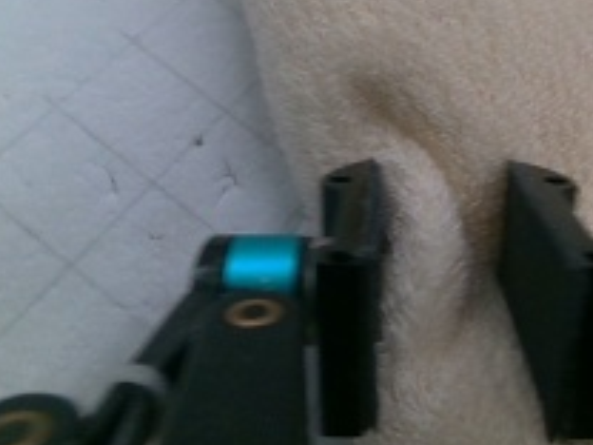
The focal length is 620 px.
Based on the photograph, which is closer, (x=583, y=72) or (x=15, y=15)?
(x=583, y=72)

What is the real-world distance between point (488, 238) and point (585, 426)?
0.031 meters

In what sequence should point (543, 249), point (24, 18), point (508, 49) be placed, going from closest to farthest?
point (543, 249) < point (508, 49) < point (24, 18)

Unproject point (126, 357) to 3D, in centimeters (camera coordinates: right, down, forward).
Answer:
(-2.7, 2.2, 10.7)

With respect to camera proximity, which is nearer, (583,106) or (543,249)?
(543,249)

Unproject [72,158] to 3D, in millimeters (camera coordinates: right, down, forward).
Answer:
(-40, -12, 118)

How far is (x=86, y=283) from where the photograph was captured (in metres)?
0.111

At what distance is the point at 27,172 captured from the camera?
116 millimetres

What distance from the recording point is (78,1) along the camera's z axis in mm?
129

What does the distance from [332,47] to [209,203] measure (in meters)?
0.037

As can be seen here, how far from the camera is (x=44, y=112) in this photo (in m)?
0.120

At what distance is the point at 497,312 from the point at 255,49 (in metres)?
0.067

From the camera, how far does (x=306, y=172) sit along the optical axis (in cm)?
9.8

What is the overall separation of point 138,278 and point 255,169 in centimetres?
2.7

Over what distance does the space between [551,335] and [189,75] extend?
0.085 m

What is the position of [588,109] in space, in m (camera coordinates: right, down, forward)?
(0.052, -0.020, 0.103)

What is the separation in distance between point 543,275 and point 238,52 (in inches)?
3.04

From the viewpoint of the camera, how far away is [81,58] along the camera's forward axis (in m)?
0.125

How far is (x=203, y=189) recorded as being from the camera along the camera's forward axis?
0.118 m

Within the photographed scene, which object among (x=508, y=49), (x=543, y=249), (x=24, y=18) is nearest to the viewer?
(x=543, y=249)

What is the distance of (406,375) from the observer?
0.084 meters

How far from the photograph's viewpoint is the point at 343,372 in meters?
0.074

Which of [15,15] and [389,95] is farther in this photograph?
[15,15]
